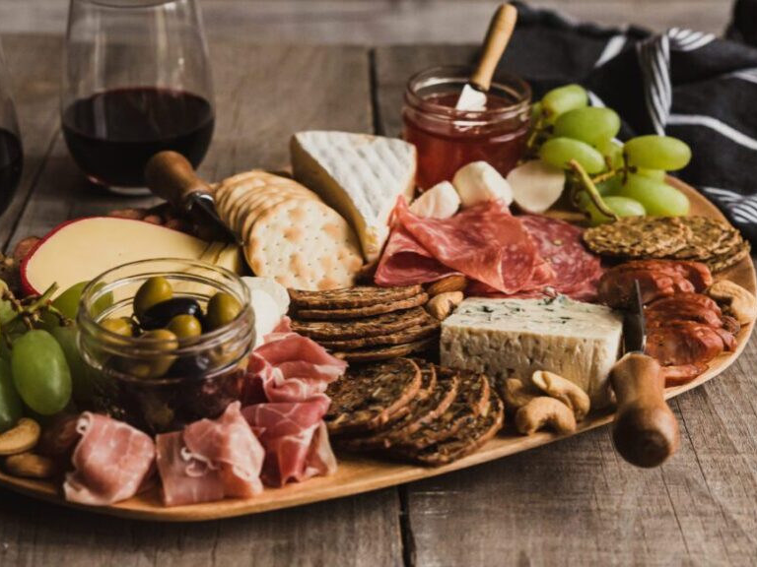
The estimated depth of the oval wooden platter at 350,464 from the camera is 30.4in.
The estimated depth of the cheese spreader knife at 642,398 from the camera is 29.9in.
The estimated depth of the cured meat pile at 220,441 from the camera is 29.2in.
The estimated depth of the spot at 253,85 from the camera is 51.1in.
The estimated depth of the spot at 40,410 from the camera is 30.4in.
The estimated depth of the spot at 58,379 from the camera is 30.3in.
